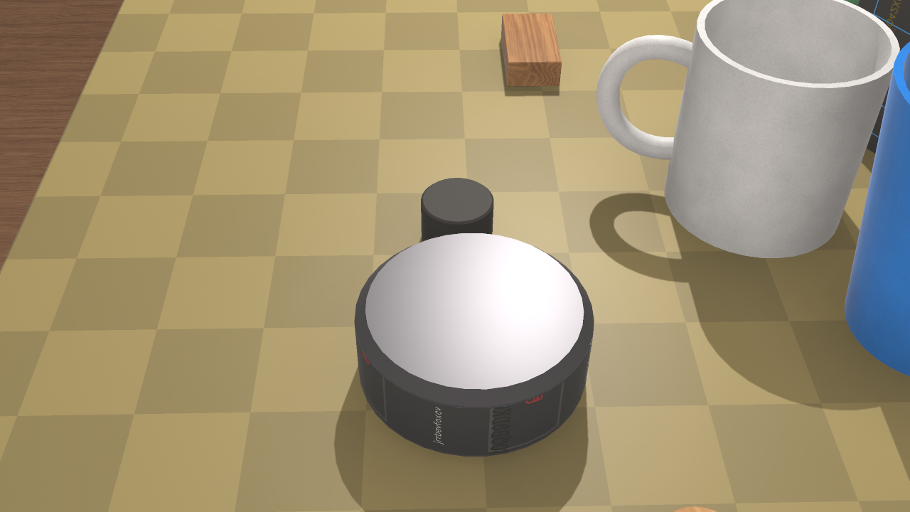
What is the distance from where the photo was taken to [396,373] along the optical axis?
32.5 centimetres

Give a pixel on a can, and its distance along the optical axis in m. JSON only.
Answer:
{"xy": [473, 343], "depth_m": 0.332}

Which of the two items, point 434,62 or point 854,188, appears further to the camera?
point 434,62

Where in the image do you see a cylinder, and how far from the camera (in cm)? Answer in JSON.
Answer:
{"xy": [456, 208], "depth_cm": 40.6}

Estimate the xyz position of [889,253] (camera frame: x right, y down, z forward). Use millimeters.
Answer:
(153, -1, 345)

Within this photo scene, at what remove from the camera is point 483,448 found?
33.3 cm

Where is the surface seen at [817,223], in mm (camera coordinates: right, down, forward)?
(151, -13, 409)

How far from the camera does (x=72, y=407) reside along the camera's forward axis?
0.355 meters

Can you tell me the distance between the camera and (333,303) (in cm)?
39.5

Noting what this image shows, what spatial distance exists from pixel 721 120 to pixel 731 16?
5.9 cm

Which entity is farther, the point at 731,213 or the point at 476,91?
the point at 476,91

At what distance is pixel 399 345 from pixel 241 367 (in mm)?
74

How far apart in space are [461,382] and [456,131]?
0.634 ft

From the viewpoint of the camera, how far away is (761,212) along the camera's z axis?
40.1 cm

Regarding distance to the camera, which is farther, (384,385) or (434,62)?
(434,62)

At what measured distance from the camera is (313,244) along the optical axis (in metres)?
0.421

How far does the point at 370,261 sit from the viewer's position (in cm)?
41.4

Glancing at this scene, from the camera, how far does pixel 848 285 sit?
0.392 meters

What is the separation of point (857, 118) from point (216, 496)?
273 mm
